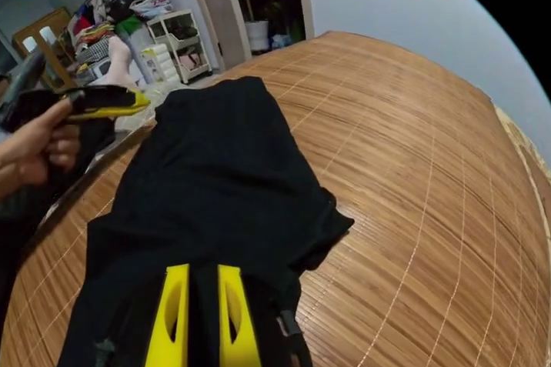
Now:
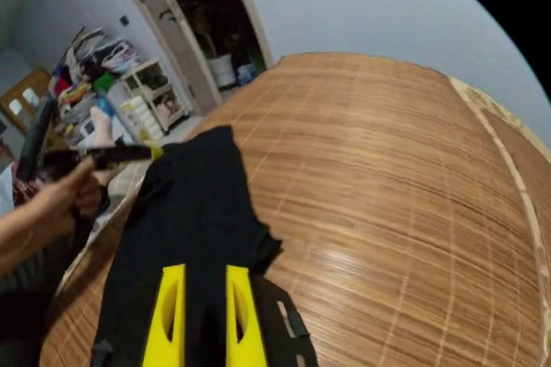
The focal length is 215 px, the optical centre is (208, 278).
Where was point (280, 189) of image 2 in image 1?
[328, 147]
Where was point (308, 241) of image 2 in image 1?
[359, 210]
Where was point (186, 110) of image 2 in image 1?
[211, 66]
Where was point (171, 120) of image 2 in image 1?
[193, 73]
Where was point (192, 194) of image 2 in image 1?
[219, 131]
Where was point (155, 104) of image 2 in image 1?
[179, 54]
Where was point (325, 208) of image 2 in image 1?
[379, 181]
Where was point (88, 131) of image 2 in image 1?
[103, 71]
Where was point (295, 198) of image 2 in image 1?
[345, 160]
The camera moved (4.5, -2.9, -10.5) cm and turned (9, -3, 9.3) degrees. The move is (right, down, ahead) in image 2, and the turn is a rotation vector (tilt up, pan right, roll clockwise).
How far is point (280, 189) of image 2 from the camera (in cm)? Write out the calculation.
Match in image 1: (328, 147)
Lens distortion: too large to triangulate
Depth ≈ 48.9 cm
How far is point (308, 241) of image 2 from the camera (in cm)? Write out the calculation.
Match in image 1: (359, 210)
Lens distortion: too large to triangulate
Depth ≈ 40.1 cm
